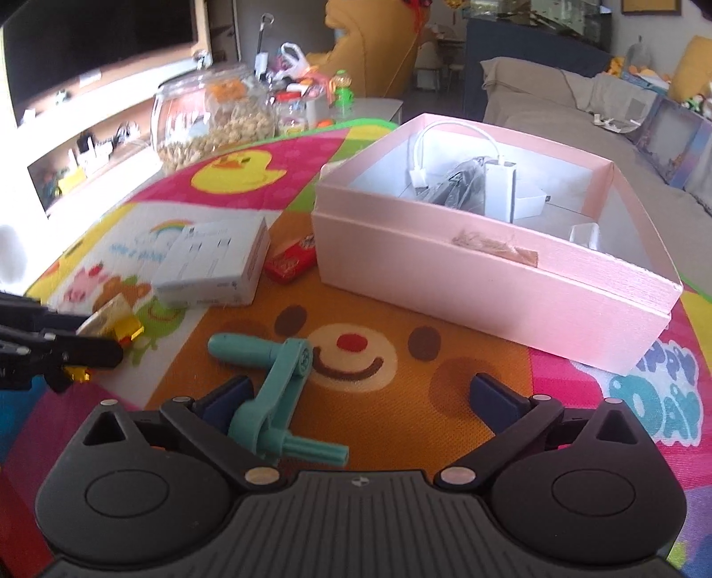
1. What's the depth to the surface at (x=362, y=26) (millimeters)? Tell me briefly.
The surface at (x=362, y=26) appears at a camera distance of 1387 mm.
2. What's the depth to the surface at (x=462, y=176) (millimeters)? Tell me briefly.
The surface at (x=462, y=176) appears at a camera distance of 233 mm.
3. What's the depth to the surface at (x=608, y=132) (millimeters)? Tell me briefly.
The surface at (x=608, y=132) appears at a camera distance of 895 mm.
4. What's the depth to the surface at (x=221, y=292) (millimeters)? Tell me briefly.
The surface at (x=221, y=292) appears at a camera distance of 191 mm.
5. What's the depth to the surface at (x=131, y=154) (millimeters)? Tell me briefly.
The surface at (x=131, y=154) appears at a camera distance of 1614 mm.
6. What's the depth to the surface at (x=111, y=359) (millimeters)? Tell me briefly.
The surface at (x=111, y=359) appears at a camera distance of 153 mm.
